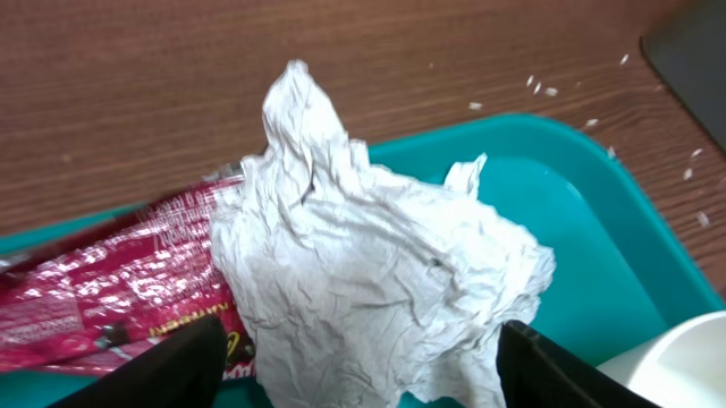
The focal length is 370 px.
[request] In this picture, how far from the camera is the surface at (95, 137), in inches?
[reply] That's 6.1 in.
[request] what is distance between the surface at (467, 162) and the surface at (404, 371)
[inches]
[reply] approx 3.9 in
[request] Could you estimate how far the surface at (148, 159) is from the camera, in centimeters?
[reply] Maybe 15.3 cm.
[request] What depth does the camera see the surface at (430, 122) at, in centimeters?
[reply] Roughly 18.7 cm from the viewpoint.
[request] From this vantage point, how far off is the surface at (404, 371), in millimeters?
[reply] Looks like 107 mm.
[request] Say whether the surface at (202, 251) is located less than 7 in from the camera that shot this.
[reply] Yes.
